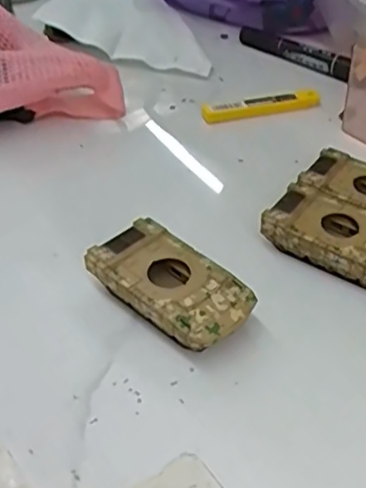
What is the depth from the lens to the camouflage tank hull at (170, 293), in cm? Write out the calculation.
Opposite edges: (108, 240), (232, 333)
Actual size across the line of sight ≈ 9.1 cm
Size in pixels = √((232 − 108)² + (333 − 240)²) = 155 px
Focal length ≈ 610 px
Depth = focal length × actual size / size in pixels = 610 × 9.1 / 155 = 35.8 cm
